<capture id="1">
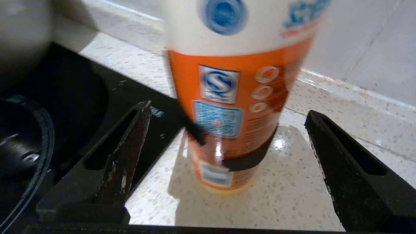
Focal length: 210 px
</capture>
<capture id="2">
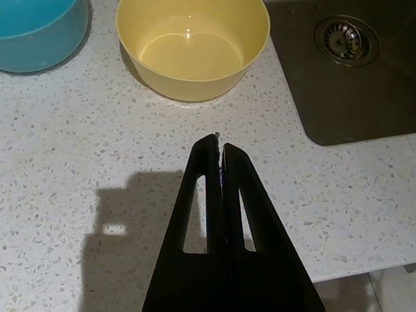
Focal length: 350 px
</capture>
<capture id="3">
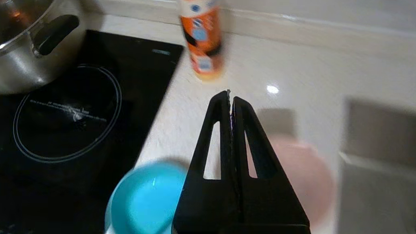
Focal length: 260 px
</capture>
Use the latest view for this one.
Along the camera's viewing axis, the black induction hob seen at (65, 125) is 0.428 m out.
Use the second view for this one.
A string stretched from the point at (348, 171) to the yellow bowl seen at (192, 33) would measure 0.189 m.
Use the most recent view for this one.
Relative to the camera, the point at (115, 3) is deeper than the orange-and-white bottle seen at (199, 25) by 0.175 m.
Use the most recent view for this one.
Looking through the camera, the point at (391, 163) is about 0.360 m away.
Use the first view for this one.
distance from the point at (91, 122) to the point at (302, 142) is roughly 0.212 m
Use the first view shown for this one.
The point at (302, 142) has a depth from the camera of 0.202 m.
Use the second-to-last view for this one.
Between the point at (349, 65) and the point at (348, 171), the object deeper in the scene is the point at (349, 65).
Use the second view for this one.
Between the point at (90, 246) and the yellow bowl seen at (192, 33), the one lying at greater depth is the yellow bowl seen at (192, 33).
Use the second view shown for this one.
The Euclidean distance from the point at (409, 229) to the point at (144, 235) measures 0.203 m.
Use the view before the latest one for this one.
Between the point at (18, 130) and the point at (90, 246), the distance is 0.117 m.
